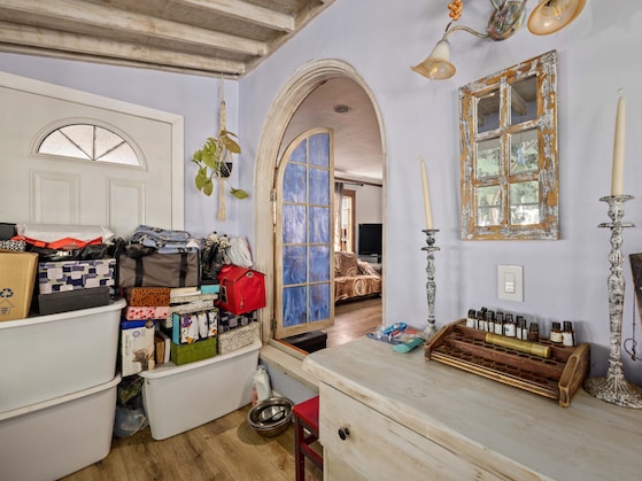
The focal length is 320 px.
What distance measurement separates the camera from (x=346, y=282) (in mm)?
5074

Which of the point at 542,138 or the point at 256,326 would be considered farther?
the point at 256,326

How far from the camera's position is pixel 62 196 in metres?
2.05

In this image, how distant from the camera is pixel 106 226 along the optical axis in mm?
2182

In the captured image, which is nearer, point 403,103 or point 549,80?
point 549,80

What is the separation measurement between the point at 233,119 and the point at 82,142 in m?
1.07

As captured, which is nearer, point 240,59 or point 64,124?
point 64,124

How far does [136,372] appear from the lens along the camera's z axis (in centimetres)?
187

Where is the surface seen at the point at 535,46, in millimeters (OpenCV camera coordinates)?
(701, -632, 1013)

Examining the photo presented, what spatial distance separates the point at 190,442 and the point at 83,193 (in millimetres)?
1692

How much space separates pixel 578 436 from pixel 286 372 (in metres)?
1.66

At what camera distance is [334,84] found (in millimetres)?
2842

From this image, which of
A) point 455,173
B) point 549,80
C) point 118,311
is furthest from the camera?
point 118,311

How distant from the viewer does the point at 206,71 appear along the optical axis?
253 cm

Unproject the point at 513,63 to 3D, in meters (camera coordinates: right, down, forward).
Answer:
(0.66, -0.61, 1.07)

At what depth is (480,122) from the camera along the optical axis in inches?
45.4

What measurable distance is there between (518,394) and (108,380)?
6.43 feet

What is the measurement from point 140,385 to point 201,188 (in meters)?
1.38

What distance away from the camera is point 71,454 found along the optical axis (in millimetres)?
1688

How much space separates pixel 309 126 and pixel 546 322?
345 centimetres

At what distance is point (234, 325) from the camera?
2182 millimetres

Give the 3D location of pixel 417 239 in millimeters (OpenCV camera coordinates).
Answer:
(425, -5, 1383)

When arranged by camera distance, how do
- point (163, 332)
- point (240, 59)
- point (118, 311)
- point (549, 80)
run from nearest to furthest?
1. point (549, 80)
2. point (118, 311)
3. point (163, 332)
4. point (240, 59)
